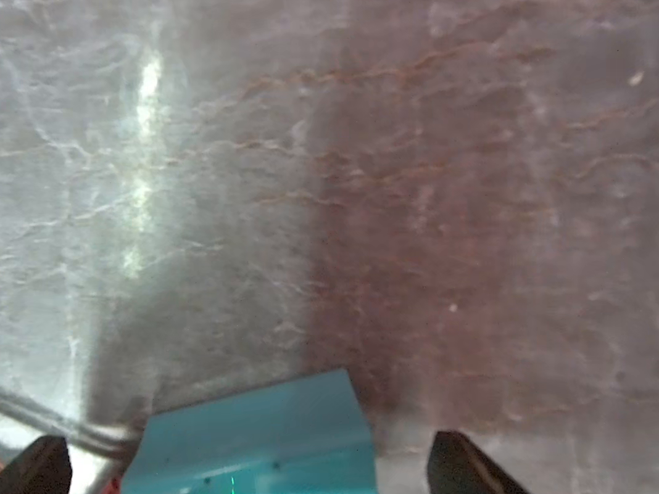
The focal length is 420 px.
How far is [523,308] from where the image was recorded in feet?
0.373

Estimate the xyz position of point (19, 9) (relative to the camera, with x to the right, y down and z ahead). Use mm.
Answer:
(-71, -51, 81)

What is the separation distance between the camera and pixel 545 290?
0.373 feet

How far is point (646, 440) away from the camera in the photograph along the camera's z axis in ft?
0.410

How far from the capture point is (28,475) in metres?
0.073

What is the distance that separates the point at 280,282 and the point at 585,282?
73mm

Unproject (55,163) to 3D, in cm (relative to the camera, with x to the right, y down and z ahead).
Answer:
(-6.5, -1.9, 8.7)

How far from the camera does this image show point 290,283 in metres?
0.102

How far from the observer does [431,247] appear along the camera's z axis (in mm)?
107

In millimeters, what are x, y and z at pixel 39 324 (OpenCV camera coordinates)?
(-73, 18, 93)

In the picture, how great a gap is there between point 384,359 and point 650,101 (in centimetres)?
8.1

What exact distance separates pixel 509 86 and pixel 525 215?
28mm

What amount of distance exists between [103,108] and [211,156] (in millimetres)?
28

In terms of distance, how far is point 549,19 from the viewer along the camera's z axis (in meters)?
0.103

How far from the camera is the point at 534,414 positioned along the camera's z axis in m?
0.119

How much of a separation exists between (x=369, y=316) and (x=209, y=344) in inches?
1.59

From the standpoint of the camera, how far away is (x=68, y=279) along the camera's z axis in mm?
92

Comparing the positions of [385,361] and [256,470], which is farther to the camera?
[385,361]

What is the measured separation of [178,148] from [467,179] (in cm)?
6.8

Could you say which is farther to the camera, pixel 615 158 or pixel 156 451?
pixel 615 158

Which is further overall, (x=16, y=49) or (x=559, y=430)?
(x=559, y=430)
